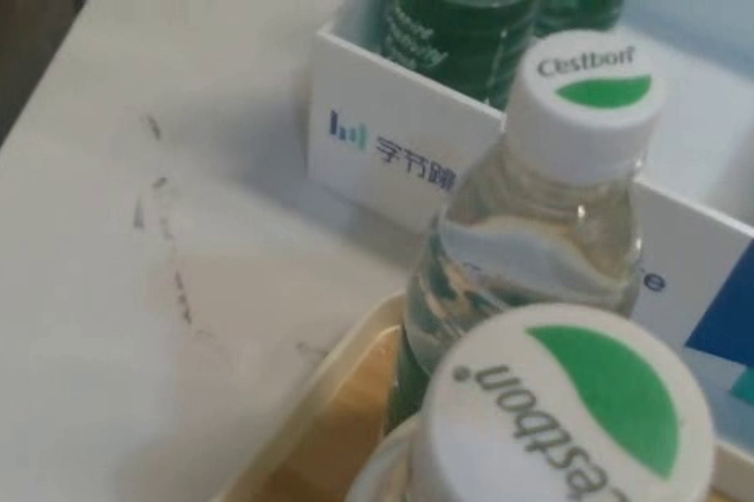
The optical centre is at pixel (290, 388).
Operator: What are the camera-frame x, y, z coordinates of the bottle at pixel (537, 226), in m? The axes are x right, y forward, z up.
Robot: (0.058, 0.230, 0.038)
